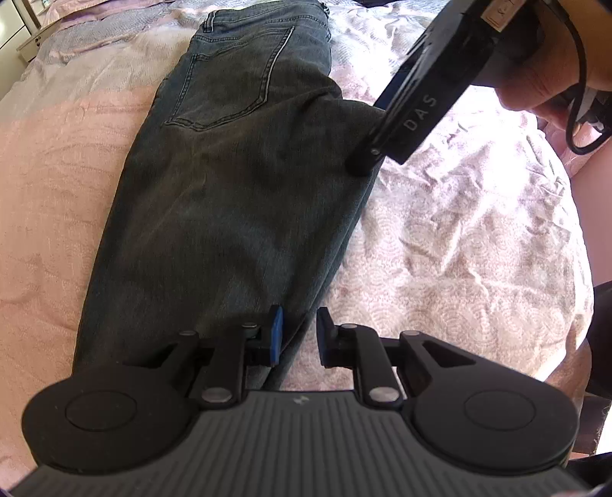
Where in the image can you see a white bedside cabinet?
[23,34]

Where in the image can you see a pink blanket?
(57,183)

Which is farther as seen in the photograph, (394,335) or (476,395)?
(394,335)

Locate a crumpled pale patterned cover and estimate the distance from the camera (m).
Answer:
(478, 228), 0.204 m

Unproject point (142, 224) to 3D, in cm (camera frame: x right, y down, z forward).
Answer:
(-13.6, -2.0, 22.0)

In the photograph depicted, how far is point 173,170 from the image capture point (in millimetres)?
238

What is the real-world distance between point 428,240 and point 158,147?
0.860 ft

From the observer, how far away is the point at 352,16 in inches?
13.48

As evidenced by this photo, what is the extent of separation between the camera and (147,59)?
36.3 cm

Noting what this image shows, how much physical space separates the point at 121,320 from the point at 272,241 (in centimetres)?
13.2

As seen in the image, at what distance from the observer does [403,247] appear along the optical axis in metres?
0.204

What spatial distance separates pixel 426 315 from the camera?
7.22 inches

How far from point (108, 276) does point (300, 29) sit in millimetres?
340

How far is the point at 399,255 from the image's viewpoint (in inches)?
7.97

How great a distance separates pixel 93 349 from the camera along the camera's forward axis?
0.578 ft

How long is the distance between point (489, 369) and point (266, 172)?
19.4cm

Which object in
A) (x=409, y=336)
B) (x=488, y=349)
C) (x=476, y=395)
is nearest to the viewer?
(x=476, y=395)

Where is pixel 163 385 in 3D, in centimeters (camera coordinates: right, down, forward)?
(-3.5, 3.5, 6.0)

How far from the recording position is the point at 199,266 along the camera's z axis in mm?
192

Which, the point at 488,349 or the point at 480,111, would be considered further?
the point at 480,111
